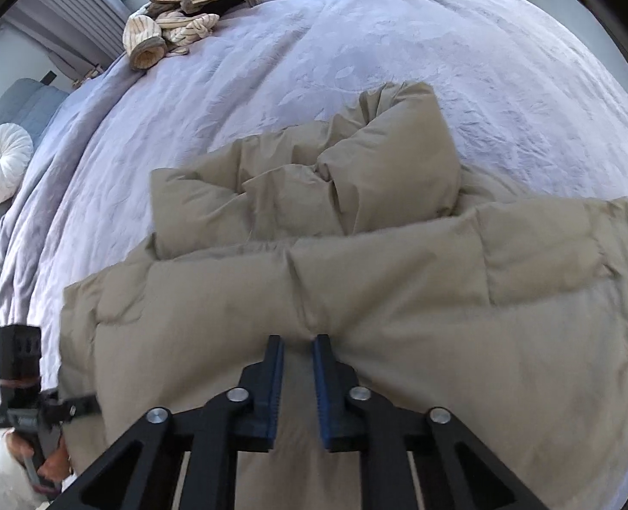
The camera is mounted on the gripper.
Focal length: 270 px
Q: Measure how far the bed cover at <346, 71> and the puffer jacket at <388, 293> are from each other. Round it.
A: Around 28 cm, point to point.
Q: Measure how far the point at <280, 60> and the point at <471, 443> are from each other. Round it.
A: Around 42 cm, point to point.
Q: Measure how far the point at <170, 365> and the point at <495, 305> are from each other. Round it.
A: Around 16 cm, point to point.
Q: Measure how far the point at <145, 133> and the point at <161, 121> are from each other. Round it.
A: Around 4 cm, point to point.
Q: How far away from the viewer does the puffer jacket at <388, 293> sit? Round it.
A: The camera is 11 cm from the puffer jacket at <388, 293>.
